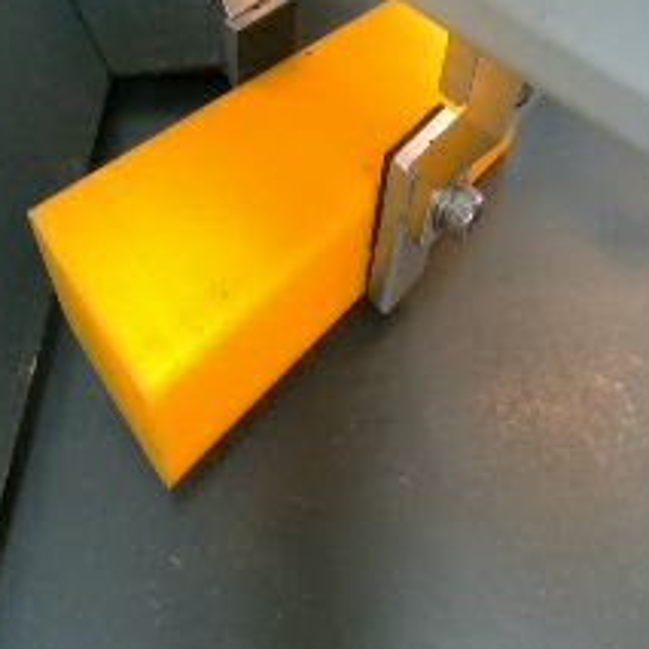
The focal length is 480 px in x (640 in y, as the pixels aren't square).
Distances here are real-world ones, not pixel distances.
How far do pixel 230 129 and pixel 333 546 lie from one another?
0.269 ft

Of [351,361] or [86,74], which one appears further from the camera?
[86,74]

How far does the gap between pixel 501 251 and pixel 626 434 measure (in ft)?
0.18

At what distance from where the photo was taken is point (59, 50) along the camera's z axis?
16.8cm

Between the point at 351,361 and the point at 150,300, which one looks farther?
the point at 351,361

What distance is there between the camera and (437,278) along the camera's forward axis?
0.15 metres

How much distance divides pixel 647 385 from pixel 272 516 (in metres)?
0.11

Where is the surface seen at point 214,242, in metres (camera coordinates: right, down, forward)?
(-0.024, -0.013, 0.101)

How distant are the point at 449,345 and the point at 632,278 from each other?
6.4cm

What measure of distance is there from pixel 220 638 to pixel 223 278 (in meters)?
0.06

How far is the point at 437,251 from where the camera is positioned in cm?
16.0

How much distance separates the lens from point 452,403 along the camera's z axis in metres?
0.14

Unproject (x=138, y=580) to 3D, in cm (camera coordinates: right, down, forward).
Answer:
(-4.4, 4.6, 11.1)

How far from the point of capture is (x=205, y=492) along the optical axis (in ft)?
0.40

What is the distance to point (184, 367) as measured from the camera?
8.9cm

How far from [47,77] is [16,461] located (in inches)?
3.99

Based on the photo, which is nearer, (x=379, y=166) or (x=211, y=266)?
(x=211, y=266)

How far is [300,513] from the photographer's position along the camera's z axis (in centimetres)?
12.0

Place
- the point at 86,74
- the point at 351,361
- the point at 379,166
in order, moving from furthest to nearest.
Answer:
the point at 86,74
the point at 351,361
the point at 379,166

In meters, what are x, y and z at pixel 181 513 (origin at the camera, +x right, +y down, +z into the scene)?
(-0.036, 0.036, 0.119)

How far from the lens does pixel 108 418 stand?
12.9 cm

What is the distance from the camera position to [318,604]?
11.1 centimetres

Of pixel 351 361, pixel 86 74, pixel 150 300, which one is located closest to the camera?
pixel 150 300
